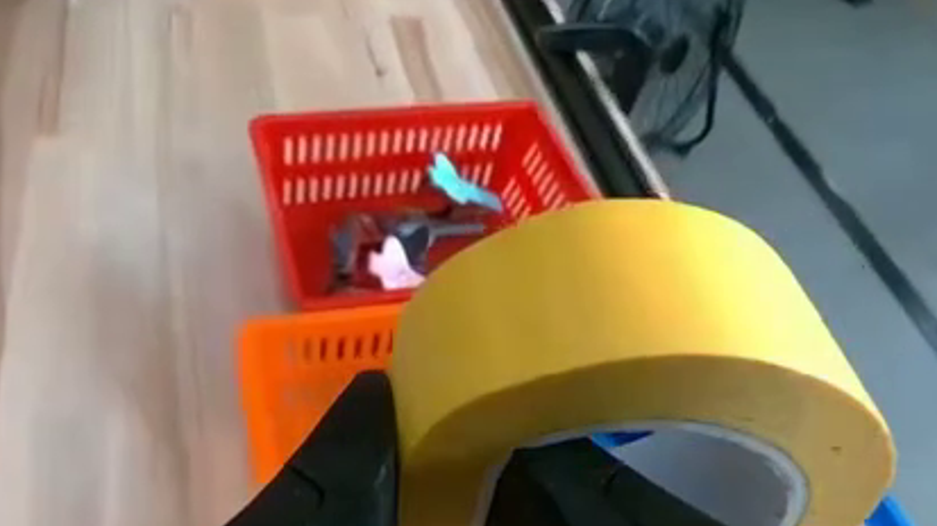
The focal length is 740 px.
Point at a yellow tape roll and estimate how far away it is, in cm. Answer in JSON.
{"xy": [643, 377], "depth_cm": 7.2}
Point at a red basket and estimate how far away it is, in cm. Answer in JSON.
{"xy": [402, 173], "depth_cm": 38.8}
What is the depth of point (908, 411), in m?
1.47
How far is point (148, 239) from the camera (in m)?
0.36
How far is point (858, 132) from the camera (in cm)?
210.1
